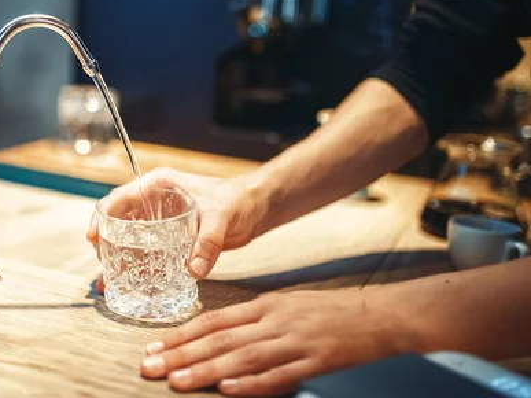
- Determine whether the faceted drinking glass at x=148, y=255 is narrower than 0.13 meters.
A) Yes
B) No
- A
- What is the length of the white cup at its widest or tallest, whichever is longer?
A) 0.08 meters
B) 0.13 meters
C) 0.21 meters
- A
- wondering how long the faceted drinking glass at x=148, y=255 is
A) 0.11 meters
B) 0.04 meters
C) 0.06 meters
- A
